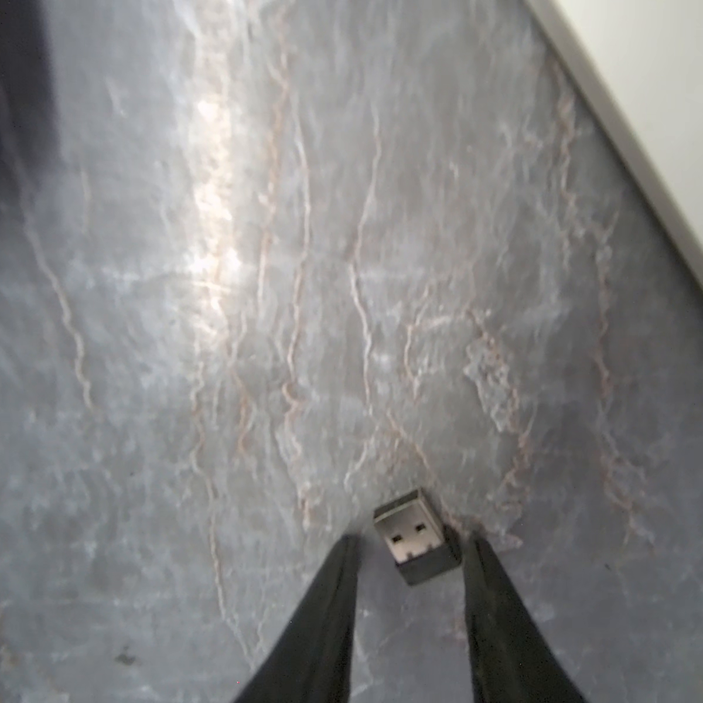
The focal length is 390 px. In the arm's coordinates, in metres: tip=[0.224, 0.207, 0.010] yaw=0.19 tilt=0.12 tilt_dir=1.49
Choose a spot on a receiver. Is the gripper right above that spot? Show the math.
Receiver: at (416, 546)
Spot straight below the gripper: (409, 566)
Error right in the image ~ 0.002 m
Error up in the image ~ 0.008 m
Image right, in the arm's axes = (cos(yaw), sin(yaw)) = (cos(0.19), sin(0.19)) = (0.982, 0.189)
Image up, in the arm's axes = (-sin(yaw), cos(yaw)) = (-0.189, 0.982)
Move = error right * image right + error up * image up = 0.002 * (0.982, 0.189) + 0.008 * (-0.189, 0.982) = (0.000, 0.008) m
Target = tip + move = (0.224, 0.207) + (0.000, 0.008) = (0.224, 0.215) m
Distance to move = sqrt(0.000**2 + 0.008**2) = 0.008 m
Lined up (within 0.02 m)? 0.008 < 0.02, so yes
